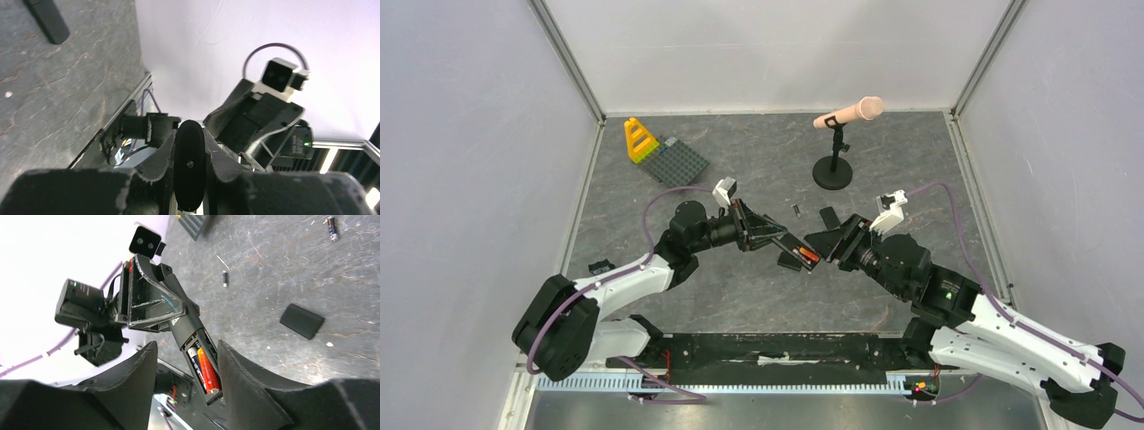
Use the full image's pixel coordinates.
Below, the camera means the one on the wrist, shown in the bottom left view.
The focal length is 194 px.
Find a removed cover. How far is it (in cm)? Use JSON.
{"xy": [301, 321], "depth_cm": 31.5}
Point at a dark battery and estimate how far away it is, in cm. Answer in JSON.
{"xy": [195, 363], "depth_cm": 18.5}
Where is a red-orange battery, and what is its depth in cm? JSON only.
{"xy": [209, 370], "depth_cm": 16.8}
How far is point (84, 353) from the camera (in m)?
0.35
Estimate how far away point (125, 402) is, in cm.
7.3
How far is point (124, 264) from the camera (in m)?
0.27
